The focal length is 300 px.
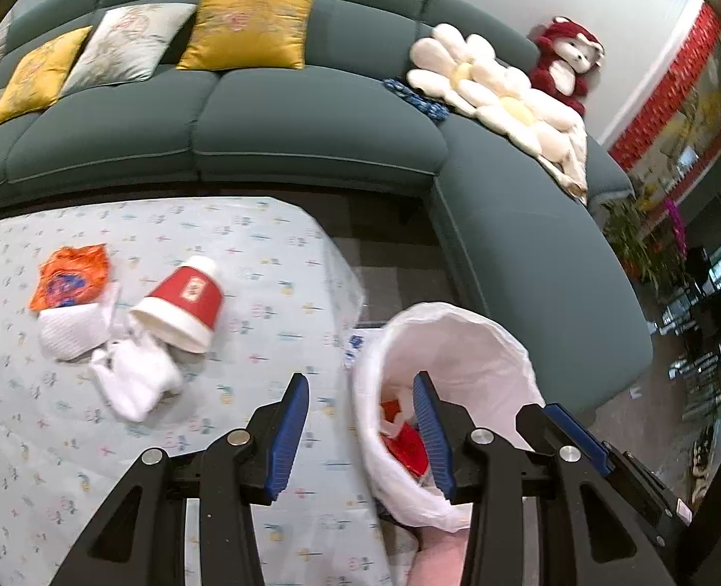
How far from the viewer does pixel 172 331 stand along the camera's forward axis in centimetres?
23.7

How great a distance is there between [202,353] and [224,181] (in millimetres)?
703

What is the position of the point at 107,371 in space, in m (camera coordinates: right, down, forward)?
(-0.245, 0.075, 0.210)

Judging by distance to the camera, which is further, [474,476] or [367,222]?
[367,222]

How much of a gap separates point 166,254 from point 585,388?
0.78 m

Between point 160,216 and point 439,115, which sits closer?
point 160,216

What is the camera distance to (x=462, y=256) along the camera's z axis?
27.88 inches

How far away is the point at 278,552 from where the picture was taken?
187mm

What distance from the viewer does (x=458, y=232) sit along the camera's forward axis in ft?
2.37

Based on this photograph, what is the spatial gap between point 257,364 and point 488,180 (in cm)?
73.8

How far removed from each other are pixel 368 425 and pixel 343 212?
929 millimetres

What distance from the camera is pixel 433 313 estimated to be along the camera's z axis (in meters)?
0.34

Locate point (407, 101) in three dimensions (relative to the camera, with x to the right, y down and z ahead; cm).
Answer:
(15.6, -63.2, 85.4)

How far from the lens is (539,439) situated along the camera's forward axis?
117mm

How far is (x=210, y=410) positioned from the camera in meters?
0.24

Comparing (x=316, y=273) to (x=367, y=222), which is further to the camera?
(x=367, y=222)

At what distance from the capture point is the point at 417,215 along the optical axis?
118.9 cm

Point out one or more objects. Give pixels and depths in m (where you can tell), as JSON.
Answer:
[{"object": "red-and-white paper cup", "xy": [181, 305], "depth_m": 0.243}, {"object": "pale blue patterned cloth", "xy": [270, 256], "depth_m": 0.352}, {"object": "dark teal sectional sofa", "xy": [309, 128], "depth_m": 0.670}, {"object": "crumpled orange snack wrapper", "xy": [70, 278]}]
